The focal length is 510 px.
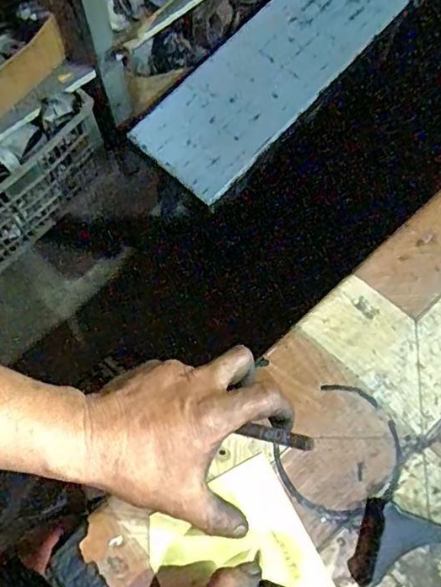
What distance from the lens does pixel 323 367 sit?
16.05 inches

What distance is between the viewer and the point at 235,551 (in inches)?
14.54

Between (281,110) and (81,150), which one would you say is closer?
(281,110)

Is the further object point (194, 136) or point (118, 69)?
point (118, 69)

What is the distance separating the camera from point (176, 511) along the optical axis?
1.092 feet

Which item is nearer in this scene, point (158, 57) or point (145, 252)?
point (158, 57)

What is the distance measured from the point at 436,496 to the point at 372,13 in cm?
92.1

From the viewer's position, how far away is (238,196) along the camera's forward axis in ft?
4.156

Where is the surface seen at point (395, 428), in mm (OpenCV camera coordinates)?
(128, 100, 393)

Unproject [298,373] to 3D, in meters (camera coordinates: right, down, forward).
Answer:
(0.060, 0.061, 0.406)

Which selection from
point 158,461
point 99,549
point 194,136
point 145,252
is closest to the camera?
point 158,461

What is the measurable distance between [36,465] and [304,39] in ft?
2.977

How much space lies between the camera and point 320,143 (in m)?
1.212

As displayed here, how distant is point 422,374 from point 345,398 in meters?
0.062

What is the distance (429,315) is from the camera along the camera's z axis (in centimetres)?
41.9

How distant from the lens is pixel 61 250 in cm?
128.0

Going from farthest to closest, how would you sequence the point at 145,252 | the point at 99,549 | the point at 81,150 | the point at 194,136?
the point at 145,252 > the point at 81,150 > the point at 194,136 > the point at 99,549

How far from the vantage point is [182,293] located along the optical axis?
4.392 ft

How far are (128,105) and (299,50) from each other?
39.7cm

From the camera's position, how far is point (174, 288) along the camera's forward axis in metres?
1.339

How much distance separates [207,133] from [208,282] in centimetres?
51.1

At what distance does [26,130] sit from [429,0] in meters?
0.816

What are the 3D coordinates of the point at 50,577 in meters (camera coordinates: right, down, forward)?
(-0.122, 0.202, 0.363)
